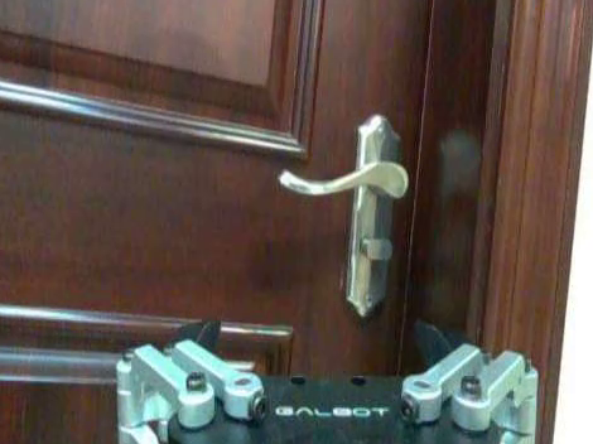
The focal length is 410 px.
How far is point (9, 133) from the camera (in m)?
0.341
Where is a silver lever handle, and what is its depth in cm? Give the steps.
Position in the image: (386, 177)
Edge pixels: (279, 179), (408, 179)
Size in pixels = 408 - 279 = 129 px
Real size ≈ 11.8 cm
Depth = focal length × real size / size in pixels = 410 × 11.8 / 129 = 37.5 cm
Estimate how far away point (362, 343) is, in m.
0.419
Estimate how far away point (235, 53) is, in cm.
38.5
